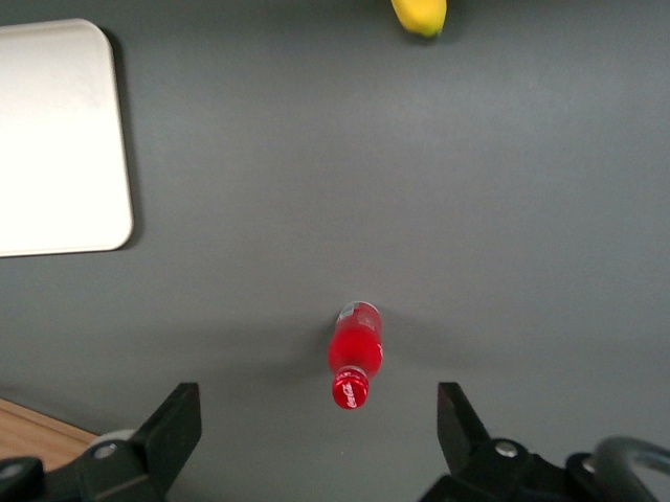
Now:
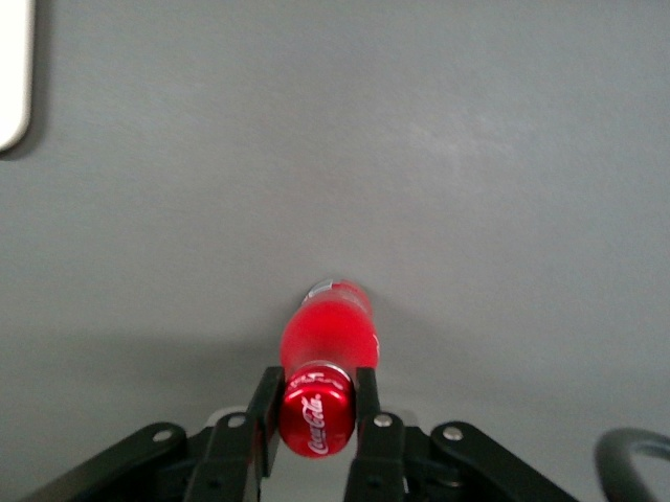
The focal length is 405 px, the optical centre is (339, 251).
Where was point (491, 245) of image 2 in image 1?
[441, 262]
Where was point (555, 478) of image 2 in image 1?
[506, 409]
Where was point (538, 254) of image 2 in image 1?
[474, 264]
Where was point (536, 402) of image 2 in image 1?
[486, 361]
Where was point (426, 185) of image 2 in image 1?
[391, 229]
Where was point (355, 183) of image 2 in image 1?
[343, 235]
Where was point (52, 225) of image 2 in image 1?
[155, 290]
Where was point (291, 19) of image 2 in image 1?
[283, 132]
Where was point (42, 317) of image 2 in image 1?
[159, 348]
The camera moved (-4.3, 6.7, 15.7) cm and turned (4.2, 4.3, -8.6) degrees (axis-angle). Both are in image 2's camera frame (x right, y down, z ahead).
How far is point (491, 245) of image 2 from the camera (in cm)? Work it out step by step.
Match in image 1: (441, 262)
Lens distortion: small
Without the rotation = (441, 262) rotated by (-4.2, -4.3, 8.6) degrees = (405, 304)
Parallax in x = 405 - 491 = -86 px
Pixels from centre = 405 - 339 = 66 px
Depth = (focal length * move right - pixels from centre * move ahead) / parallax = (405 * (-4.3) - 66 * 15.7) / (-86) = (-1741.5 - 1036.2) / (-86) = -2777.7 / (-86) = 32.3 cm
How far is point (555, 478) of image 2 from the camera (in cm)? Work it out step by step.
Match in image 1: (506, 409)
Lens distortion: small
Without the rotation = (506, 409) rotated by (-4.2, -4.3, 8.6) degrees = (449, 461)
Parallax in x = 449 - 555 = -106 px
Pixels from centre = 449 - 339 = 110 px
Depth = (focal length * move right - pixels from centre * move ahead) / parallax = (405 * (-4.3) - 110 * 15.7) / (-106) = (-1741.5 - 1727) / (-106) = -3468.5 / (-106) = 32.7 cm
